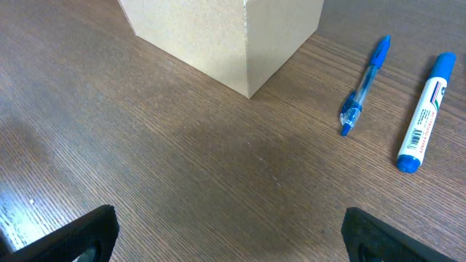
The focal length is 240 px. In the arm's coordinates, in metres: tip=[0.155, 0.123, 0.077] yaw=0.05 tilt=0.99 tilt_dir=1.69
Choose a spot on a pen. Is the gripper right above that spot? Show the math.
Pen: pixel (352, 108)
Going straight down, the gripper lands at: (243, 243)
Gap right in the picture ≈ 0.101 m
Gap up in the picture ≈ 0.110 m
Picture right, in the arm's axes = (cos(yaw), sin(yaw)) = (cos(0.05), sin(0.05)) = (0.999, 0.050)
Picture up, in the arm's axes = (-sin(yaw), cos(yaw)) = (-0.050, 0.999)
Move = gap right × picture right + gap up × picture up = 0.101 × (0.999, 0.050) + 0.110 × (-0.050, 0.999) = (0.095, 0.115) m
Goal = tip + move = (0.155, 0.123) + (0.095, 0.115) = (0.250, 0.238) m
Length of the move = √(0.095² + 0.115²) = 0.149 m
Lined up (within 0.02 m)? 0.149 ≥ 0.02, so no
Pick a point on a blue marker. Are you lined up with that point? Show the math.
Blue marker: pixel (411, 153)
Going straight down, the gripper lands at: (243, 243)
Gap right in the picture ≈ 0.130 m
Gap up in the picture ≈ 0.061 m
Picture right, in the arm's axes = (cos(yaw), sin(yaw)) = (cos(0.05), sin(0.05)) = (0.999, 0.050)
Picture up, in the arm's axes = (-sin(yaw), cos(yaw)) = (-0.050, 0.999)
Move = gap right × picture right + gap up × picture up = 0.130 × (0.999, 0.050) + 0.061 × (-0.050, 0.999) = (0.127, 0.067) m
Goal = tip + move = (0.155, 0.123) + (0.127, 0.067) = (0.282, 0.190) m
Length of the move = √(0.127² + 0.067²) = 0.144 m
Lined up (within 0.02 m)? 0.144 ≥ 0.02, so no
